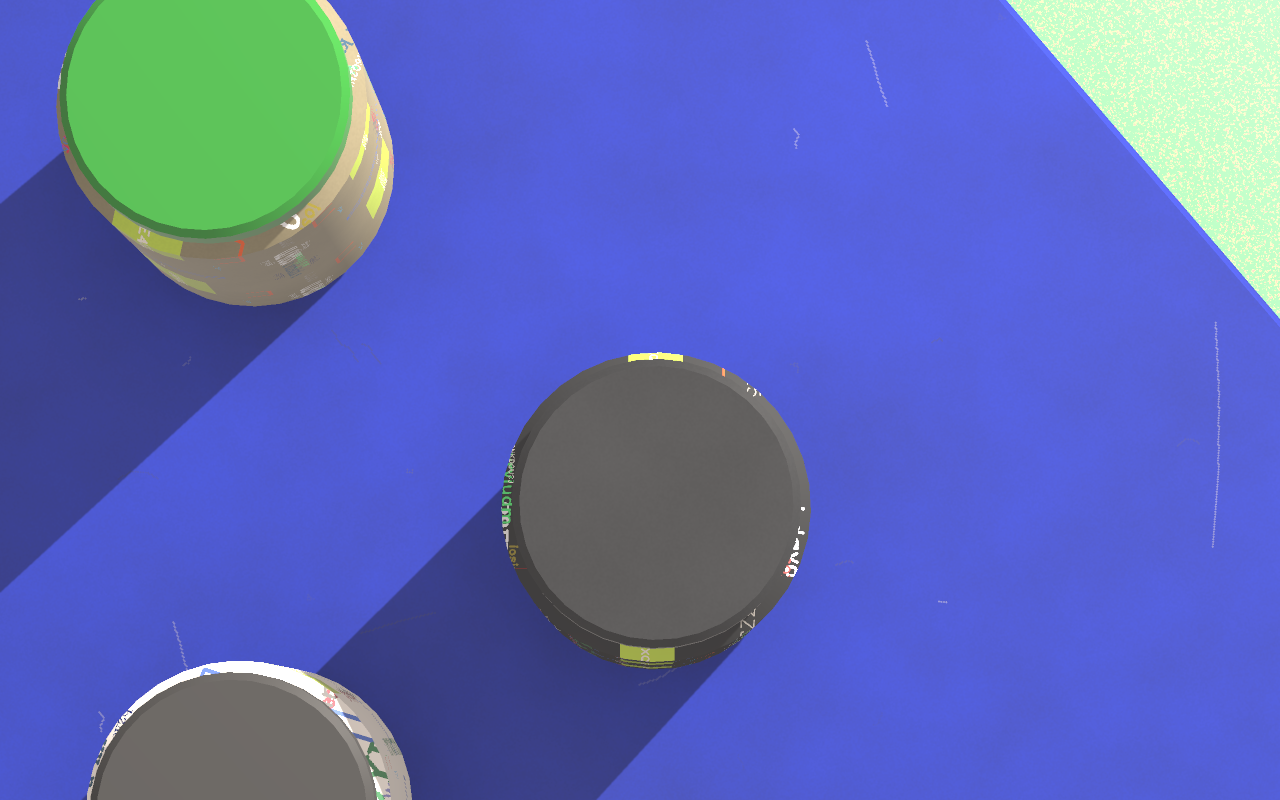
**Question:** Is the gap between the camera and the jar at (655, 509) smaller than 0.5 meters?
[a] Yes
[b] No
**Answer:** b

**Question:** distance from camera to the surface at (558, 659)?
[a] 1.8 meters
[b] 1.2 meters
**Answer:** b

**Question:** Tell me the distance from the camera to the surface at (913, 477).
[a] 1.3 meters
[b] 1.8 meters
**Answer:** a

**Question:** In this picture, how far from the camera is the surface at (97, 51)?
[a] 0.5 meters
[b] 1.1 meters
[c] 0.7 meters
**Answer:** b

